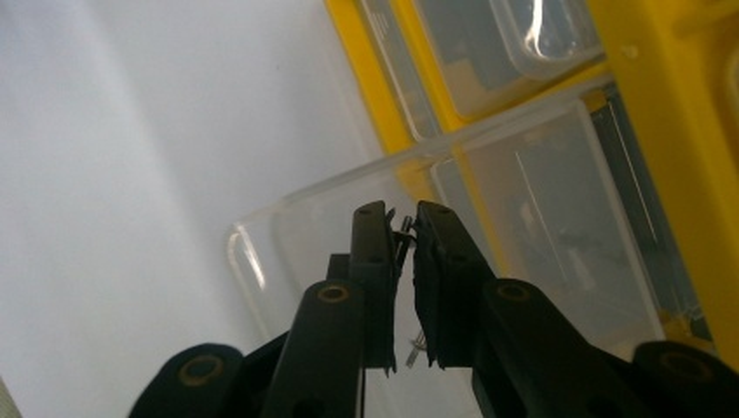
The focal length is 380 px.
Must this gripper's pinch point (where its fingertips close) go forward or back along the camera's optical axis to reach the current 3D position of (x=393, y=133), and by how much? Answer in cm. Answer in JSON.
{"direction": "forward", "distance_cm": 13.5}

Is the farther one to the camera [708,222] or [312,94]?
[312,94]

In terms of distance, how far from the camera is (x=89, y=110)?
25.1cm

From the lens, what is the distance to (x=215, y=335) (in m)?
0.262

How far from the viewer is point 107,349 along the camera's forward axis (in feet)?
0.836

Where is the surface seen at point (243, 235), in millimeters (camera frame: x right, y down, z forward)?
(-87, 19, 263)

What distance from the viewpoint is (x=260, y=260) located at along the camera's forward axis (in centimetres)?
26.4

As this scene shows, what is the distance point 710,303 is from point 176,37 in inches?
11.82

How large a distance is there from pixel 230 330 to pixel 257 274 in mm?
43

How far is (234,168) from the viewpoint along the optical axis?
0.261 m

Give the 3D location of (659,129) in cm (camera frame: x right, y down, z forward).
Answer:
(5.1, -1.4, 6.5)

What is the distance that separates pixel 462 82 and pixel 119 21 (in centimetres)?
24.3

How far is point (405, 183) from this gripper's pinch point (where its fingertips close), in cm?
15.4

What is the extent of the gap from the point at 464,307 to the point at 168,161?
0.242 meters

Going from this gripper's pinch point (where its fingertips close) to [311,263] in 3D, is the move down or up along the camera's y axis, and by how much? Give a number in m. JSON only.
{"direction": "down", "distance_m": 0.032}

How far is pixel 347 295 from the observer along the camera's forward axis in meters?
0.073

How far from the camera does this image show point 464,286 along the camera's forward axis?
8.0 cm

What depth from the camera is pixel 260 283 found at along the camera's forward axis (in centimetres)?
26.4

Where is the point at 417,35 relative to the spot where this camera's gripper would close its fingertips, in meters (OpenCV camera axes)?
(0.011, -0.076, 0.039)

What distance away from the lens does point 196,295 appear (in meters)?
0.260

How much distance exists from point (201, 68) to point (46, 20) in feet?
0.333

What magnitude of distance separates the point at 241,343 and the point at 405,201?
153 millimetres

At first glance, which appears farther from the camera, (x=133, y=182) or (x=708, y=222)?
(x=133, y=182)

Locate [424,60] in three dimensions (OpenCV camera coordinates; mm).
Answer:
(22, -60, 153)
